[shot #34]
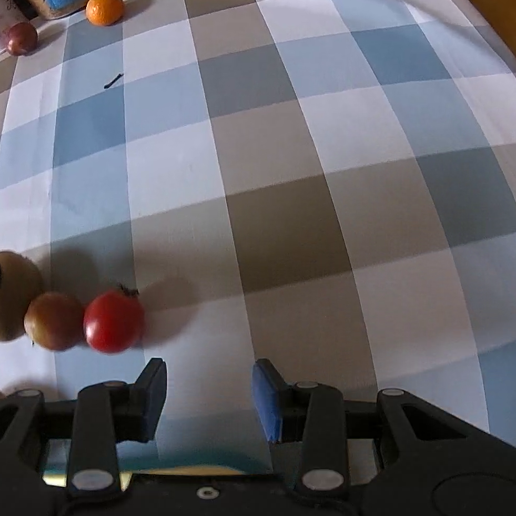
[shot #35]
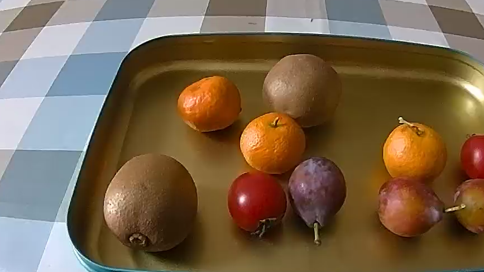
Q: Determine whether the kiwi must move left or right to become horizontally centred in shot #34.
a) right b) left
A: a) right
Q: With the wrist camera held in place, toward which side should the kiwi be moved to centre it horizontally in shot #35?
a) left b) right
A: b) right
